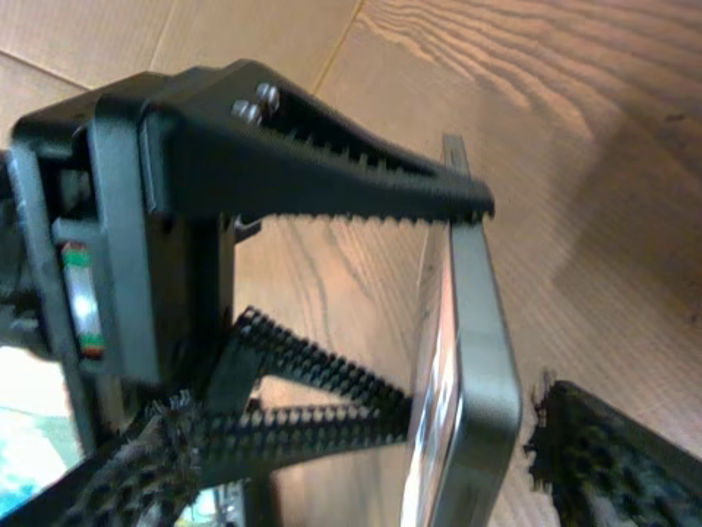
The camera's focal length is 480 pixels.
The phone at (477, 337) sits 7 cm from the camera.
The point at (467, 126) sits 35 cm from the camera.
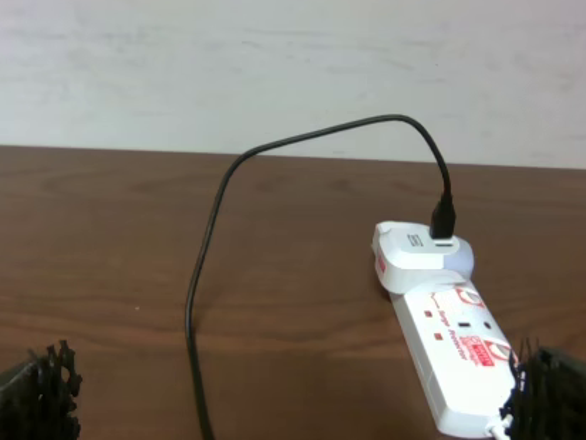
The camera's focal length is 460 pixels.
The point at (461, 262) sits 36 cm from the camera.
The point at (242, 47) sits 55 cm from the camera.
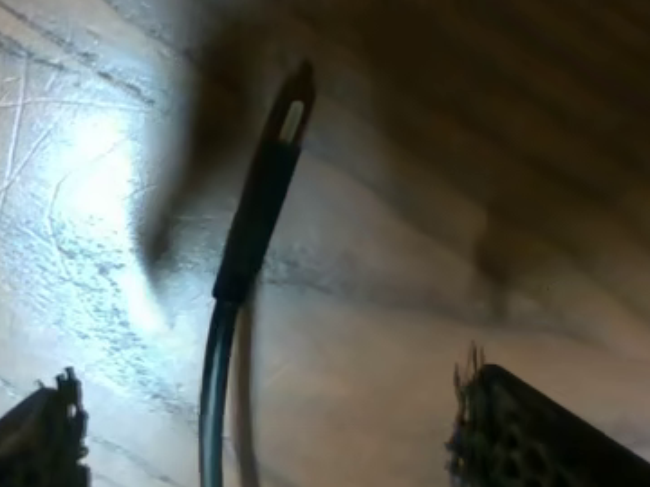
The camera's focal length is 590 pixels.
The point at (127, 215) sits 11 cm from the camera.
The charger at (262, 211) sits 11 cm from the camera.
